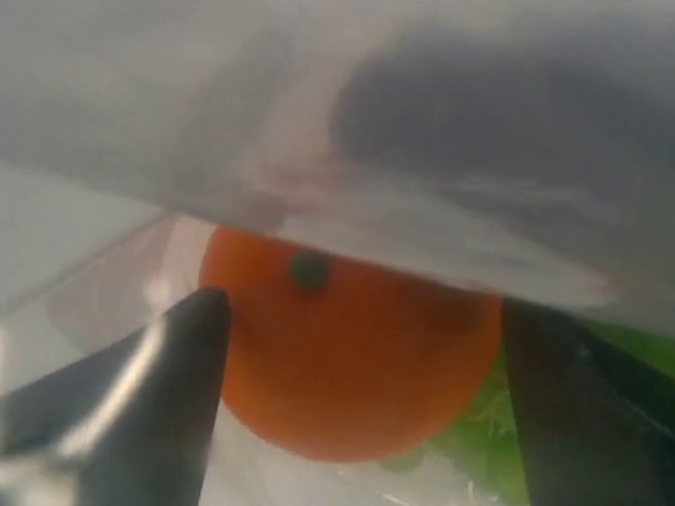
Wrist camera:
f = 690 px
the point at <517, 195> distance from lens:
20.8 centimetres
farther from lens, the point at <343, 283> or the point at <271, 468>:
the point at <271, 468>
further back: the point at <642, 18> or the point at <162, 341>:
the point at <642, 18>
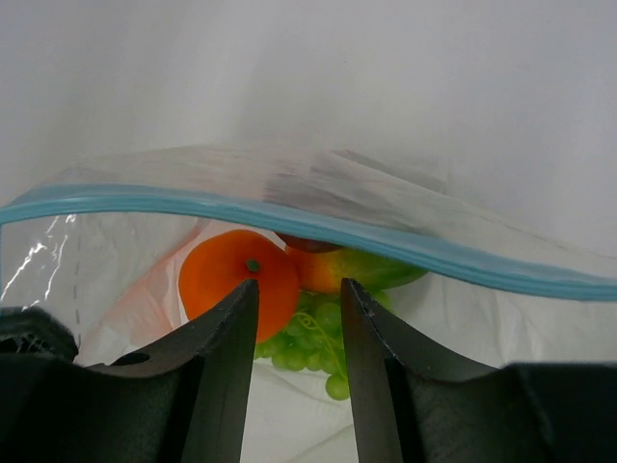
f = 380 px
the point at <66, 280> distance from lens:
34.1 centimetres
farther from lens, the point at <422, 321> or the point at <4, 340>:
the point at <422, 321>
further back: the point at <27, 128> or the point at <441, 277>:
the point at <27, 128>
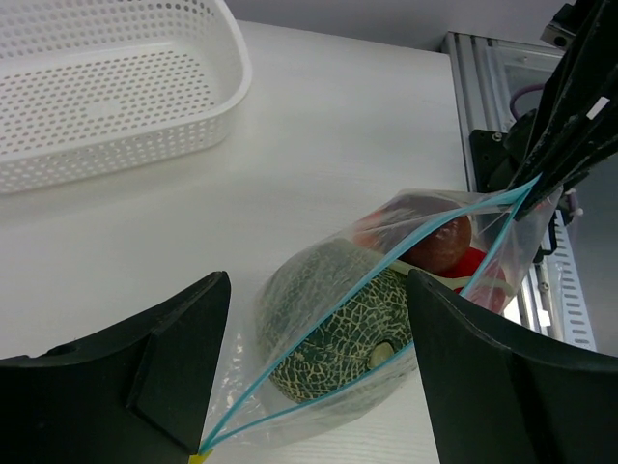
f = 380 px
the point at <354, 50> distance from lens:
58.7 centimetres
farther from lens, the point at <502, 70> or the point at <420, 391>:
the point at <502, 70>
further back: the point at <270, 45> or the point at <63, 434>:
the point at <270, 45>
